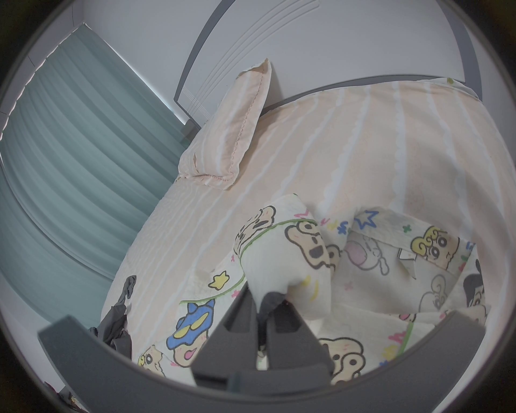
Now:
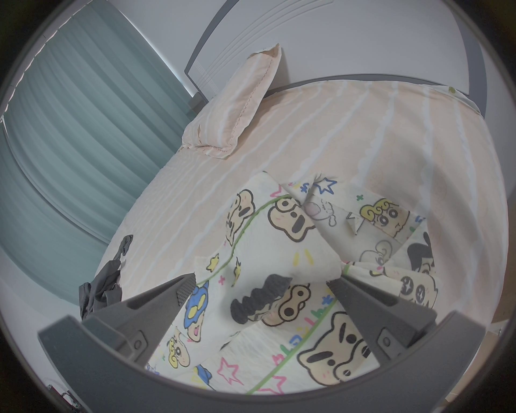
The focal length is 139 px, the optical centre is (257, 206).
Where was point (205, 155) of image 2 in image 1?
[204, 185]
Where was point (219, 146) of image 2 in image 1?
[219, 174]
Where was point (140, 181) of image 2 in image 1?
[140, 214]
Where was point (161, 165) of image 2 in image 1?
[159, 196]
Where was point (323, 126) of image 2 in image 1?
[336, 141]
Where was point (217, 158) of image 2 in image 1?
[218, 189]
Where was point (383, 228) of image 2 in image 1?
[436, 262]
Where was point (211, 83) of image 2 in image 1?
[202, 109]
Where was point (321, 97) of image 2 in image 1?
[321, 109]
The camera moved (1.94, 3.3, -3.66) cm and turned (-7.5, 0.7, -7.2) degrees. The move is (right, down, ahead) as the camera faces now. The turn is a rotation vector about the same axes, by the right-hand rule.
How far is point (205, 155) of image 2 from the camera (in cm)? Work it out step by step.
Same point in image 1: (204, 185)
Lens distortion: small
Without the rotation = (204, 185) rotated by (7.5, -0.7, 7.2) degrees = (205, 159)
Shift in y = 159 − 155 = 4 px, too small to triangulate
Depth ≈ 43.2 cm
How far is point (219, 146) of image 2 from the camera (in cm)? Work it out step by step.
Same point in image 1: (219, 174)
Lens distortion: small
Without the rotation = (219, 174) rotated by (7.5, -0.7, 7.2) degrees = (221, 149)
Shift in y = 149 − 146 = 3 px, too small to triangulate
Depth ≈ 37.1 cm
